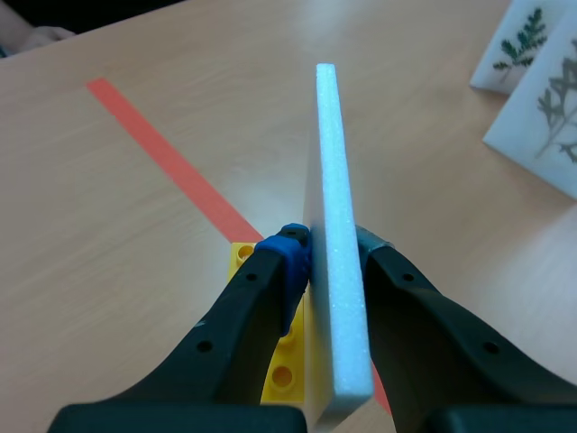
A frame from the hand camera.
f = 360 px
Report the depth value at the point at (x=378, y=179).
28.3 centimeters
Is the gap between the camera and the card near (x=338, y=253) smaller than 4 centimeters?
nope
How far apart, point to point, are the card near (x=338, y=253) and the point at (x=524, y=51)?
35.4 centimeters
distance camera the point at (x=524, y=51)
32.3 centimeters
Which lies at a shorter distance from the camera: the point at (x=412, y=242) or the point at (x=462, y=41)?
the point at (x=412, y=242)
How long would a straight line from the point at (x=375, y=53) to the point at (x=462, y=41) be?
11.4 centimeters
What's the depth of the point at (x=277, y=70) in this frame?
36.9 centimeters
